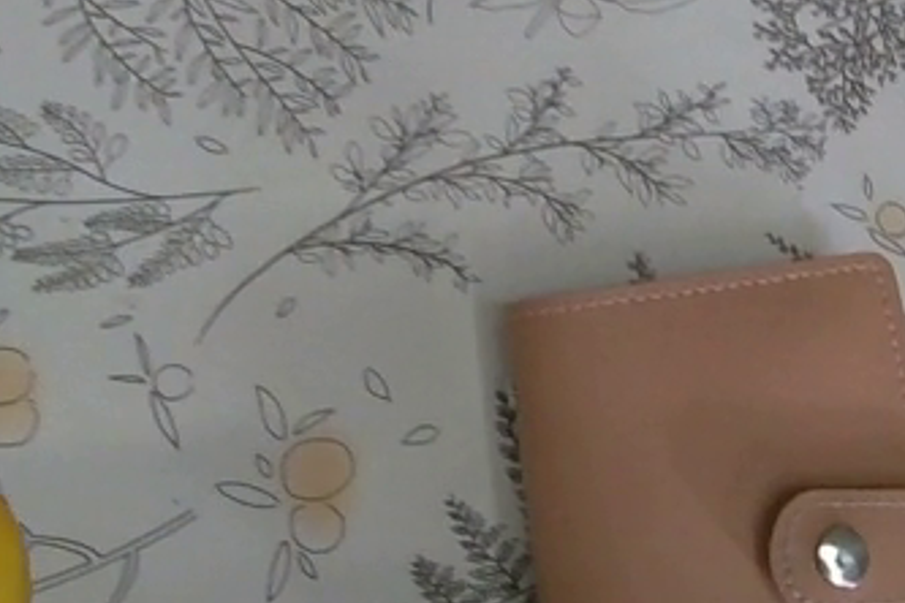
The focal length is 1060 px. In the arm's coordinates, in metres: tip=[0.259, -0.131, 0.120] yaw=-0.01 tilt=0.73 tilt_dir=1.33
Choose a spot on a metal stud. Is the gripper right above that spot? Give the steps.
Metal stud: pixel (841, 552)
Going straight down, the gripper lands at: (431, 481)
Offset right in the picture ≈ 0.068 m
Offset up in the picture ≈ -0.012 m
Picture right, in the arm's axes = (cos(yaw), sin(yaw)) = (cos(-0.01), sin(-0.01)) = (1.000, -0.010)
Picture up, in the arm's axes = (-sin(yaw), cos(yaw)) = (0.010, 1.000)
Move = offset right · picture right + offset up · picture up = 0.068 · (1.000, -0.010) + (-0.012) · (0.010, 1.000) = (0.068, -0.013) m
Target = tip + move = (0.259, -0.131) + (0.068, -0.013) = (0.327, -0.144) m
Distance to move = √(0.068² + (-0.013)²) = 0.069 m
Lined up (within 0.02 m)? 0.069 ≥ 0.02, so no
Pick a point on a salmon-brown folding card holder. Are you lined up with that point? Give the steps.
Salmon-brown folding card holder: pixel (765, 588)
Going straight down, the gripper lands at: (431, 481)
Offset right in the picture ≈ 0.055 m
Offset up in the picture ≈ -0.018 m
Picture right, in the arm's axes = (cos(yaw), sin(yaw)) = (cos(-0.01), sin(-0.01)) = (1.000, -0.010)
Picture up, in the arm's axes = (-sin(yaw), cos(yaw)) = (0.010, 1.000)
Move = offset right · picture right + offset up · picture up = 0.055 · (1.000, -0.010) + (-0.018) · (0.010, 1.000) = (0.055, -0.019) m
Target = tip + move = (0.259, -0.131) + (0.055, -0.019) = (0.314, -0.150) m
Distance to move = √(0.055² + (-0.019)²) = 0.058 m
Lined up (within 0.02 m)? 0.058 ≥ 0.02, so no
